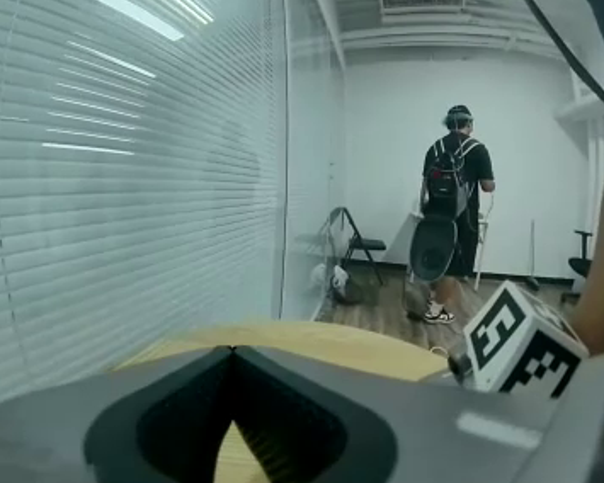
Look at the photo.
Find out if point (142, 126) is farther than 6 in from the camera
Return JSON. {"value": true}
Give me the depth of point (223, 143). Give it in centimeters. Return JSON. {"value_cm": 47.7}
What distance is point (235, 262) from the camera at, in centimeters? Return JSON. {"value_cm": 59.6}
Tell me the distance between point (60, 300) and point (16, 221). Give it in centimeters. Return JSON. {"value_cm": 11.2}
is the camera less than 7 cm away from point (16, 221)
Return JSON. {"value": false}
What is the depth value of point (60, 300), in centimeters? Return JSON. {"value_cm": 21.8}
